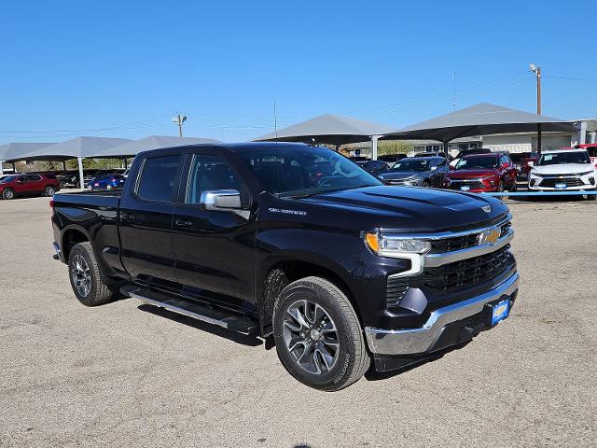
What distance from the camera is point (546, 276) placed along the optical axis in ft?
22.0

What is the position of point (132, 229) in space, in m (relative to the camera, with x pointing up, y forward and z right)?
(-0.05, 5.23, -1.69)

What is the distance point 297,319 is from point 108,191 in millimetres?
3683

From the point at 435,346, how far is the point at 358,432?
0.74 meters

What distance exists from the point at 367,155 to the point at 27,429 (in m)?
65.5

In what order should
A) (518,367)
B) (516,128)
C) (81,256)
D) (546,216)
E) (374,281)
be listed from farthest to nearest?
1. (516,128)
2. (546,216)
3. (81,256)
4. (518,367)
5. (374,281)

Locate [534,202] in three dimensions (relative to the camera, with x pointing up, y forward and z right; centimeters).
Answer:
(73, 1706, 788)

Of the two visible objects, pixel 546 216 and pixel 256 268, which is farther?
pixel 546 216

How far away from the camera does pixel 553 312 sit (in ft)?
17.1

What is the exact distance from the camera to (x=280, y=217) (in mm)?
3854

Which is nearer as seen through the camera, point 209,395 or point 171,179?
point 209,395

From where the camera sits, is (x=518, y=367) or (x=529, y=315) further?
(x=529, y=315)

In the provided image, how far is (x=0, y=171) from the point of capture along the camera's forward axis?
56.1 metres

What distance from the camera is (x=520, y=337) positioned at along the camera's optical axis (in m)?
4.58

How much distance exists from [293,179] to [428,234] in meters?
1.48

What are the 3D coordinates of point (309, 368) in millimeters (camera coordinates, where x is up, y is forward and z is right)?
(-1060, 3770, 79)

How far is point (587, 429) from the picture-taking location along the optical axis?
3.04 m

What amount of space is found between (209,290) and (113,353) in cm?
109

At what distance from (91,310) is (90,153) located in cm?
4186

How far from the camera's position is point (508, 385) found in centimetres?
367

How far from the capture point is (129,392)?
3.84 meters

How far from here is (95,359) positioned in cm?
454

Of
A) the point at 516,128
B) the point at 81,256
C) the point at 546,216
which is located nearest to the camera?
the point at 81,256
